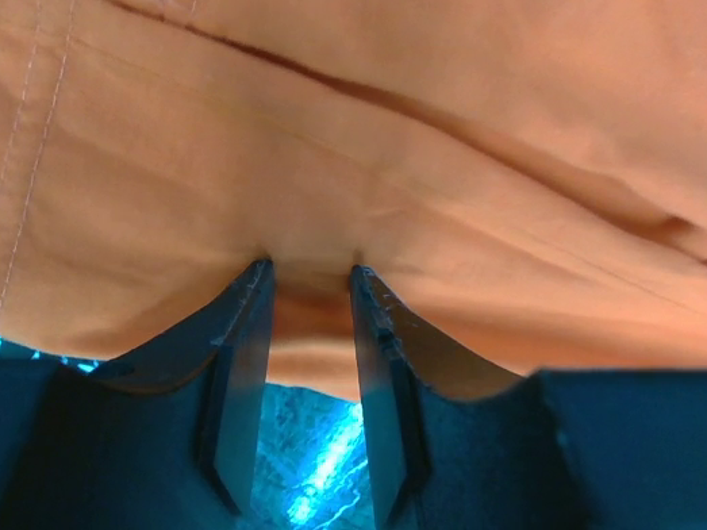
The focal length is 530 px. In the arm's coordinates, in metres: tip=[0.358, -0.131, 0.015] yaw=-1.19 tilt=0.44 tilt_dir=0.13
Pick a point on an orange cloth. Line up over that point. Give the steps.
Orange cloth: at (354, 87)
Going straight down, the gripper lands at: (309, 278)
Error right in the image ≈ 0.012 m
Error up in the image ≈ 0.053 m
Image right, in the arm's axes = (cos(yaw), sin(yaw)) = (cos(-1.19), sin(-1.19)) = (0.372, -0.928)
Image up, in the arm's axes = (-sin(yaw), cos(yaw)) = (0.928, 0.372)
Move = error right × image right + error up × image up = 0.012 × (0.372, -0.928) + 0.053 × (0.928, 0.372) = (0.054, 0.009) m
Target = tip + move = (0.358, -0.131) + (0.054, 0.009) = (0.412, -0.122) m
Length of the move = √(0.054² + 0.009²) = 0.055 m
Lined up to begin with (within 0.02 m)? 0.055 ≥ 0.02, so no
